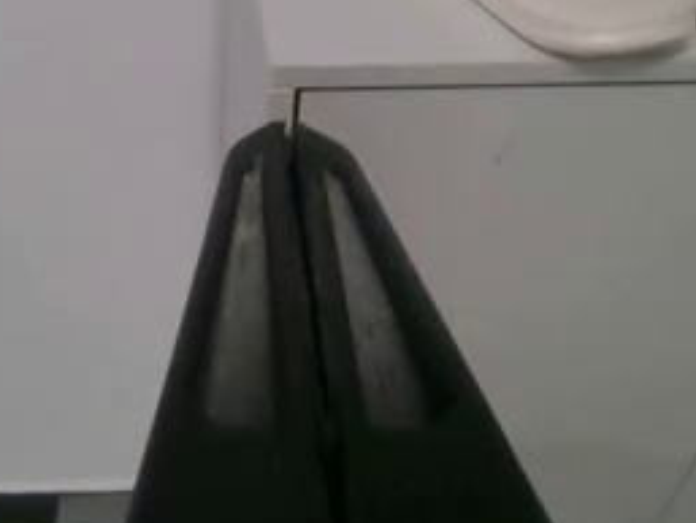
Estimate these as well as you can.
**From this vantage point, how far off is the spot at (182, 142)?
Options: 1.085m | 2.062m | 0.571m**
0.571m

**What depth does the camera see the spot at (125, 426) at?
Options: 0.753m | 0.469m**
0.753m

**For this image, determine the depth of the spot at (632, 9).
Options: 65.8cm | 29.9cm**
29.9cm

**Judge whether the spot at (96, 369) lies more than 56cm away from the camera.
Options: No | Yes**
Yes

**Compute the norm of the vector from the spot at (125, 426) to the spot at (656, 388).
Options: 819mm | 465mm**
465mm

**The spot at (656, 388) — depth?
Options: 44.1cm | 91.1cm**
44.1cm

